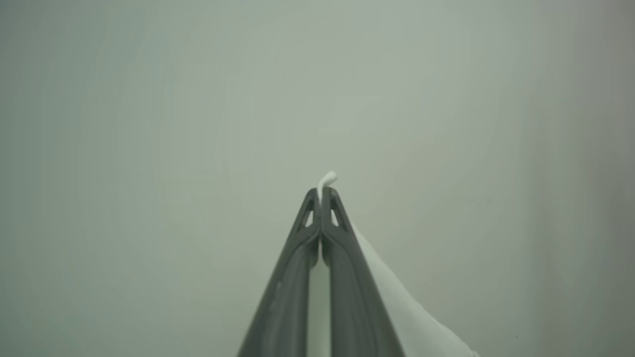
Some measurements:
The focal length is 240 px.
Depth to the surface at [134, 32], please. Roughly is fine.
Close to 39 cm.
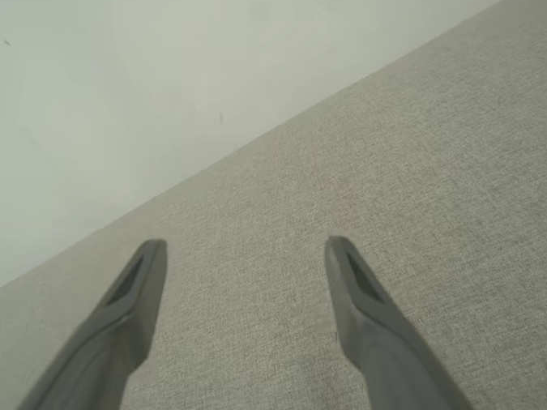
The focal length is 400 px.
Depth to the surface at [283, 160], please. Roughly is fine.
Close to 36 cm.
